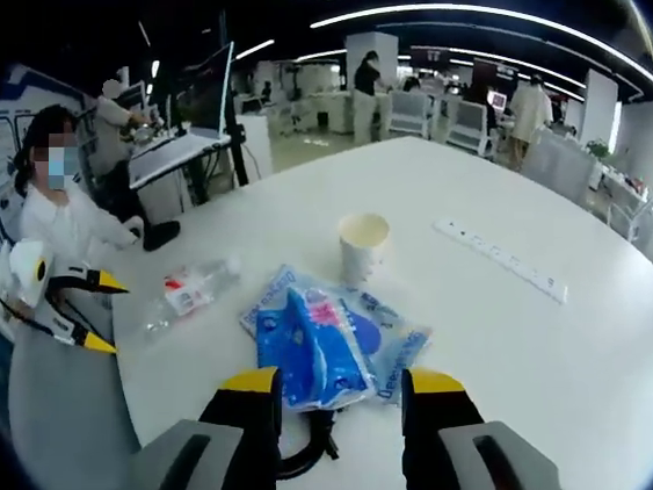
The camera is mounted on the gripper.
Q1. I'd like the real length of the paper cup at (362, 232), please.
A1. Roughly 9.0cm.

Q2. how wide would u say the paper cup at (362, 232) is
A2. Roughly 5.4cm.

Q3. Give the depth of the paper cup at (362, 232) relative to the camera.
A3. Roughly 30.5cm.

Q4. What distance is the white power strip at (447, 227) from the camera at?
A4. Roughly 43.5cm.

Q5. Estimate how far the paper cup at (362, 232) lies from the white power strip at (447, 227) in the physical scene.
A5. Roughly 22.5cm.

